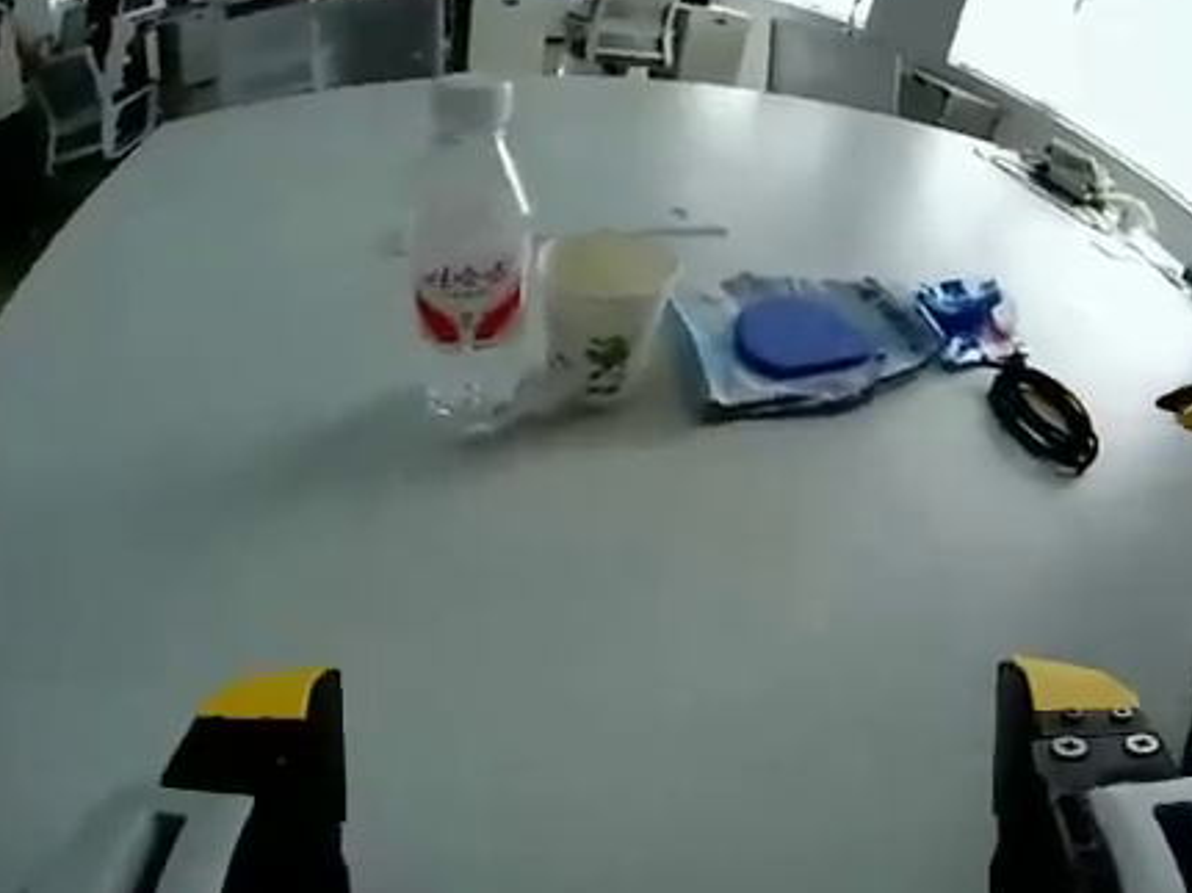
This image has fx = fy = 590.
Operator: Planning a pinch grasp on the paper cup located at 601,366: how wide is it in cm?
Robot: 5.6
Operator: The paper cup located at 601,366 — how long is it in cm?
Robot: 9.4
